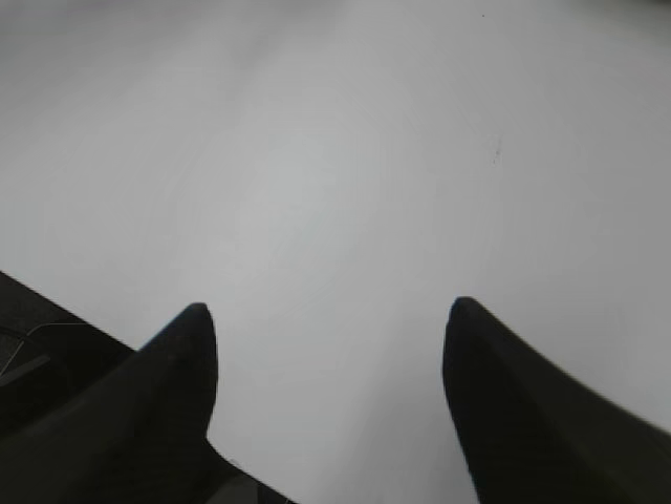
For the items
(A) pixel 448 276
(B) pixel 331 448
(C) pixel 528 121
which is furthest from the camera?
(C) pixel 528 121

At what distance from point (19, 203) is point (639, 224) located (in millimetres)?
368

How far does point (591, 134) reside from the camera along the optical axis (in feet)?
1.05

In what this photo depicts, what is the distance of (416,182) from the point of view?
31.2cm

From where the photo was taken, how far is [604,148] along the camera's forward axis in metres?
0.32

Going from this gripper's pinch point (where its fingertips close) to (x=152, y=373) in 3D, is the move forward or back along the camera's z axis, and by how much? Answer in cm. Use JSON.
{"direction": "back", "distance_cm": 3.4}

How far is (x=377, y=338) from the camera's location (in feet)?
0.95

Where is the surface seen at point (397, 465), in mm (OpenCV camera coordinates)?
(32, 123, 273)

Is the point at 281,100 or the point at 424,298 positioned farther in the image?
the point at 281,100

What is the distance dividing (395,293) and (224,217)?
111 mm

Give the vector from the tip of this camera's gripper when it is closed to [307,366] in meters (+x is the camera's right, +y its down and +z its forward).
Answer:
(-0.015, 0.049, 0.165)

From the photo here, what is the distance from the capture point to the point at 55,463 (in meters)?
0.06

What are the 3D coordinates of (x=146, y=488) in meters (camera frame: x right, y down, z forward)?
(-0.029, 0.039, 0.079)

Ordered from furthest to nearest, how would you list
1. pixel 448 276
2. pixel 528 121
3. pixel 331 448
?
pixel 528 121 > pixel 448 276 > pixel 331 448

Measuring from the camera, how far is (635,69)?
33.0 centimetres

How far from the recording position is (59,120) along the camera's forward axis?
1.067 ft

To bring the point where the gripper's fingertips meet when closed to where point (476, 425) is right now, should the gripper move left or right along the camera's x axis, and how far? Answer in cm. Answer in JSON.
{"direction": "right", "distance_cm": 2.8}

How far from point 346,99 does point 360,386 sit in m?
0.17

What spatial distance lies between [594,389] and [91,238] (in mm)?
297

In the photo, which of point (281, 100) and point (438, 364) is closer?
point (438, 364)

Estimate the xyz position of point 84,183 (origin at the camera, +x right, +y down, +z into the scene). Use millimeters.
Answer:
(-154, -30, 315)

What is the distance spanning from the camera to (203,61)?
0.34m

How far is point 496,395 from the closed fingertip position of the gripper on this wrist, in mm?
42

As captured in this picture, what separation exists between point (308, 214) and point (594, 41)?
0.22m

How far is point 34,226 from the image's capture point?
0.31 meters

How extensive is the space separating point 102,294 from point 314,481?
157 mm
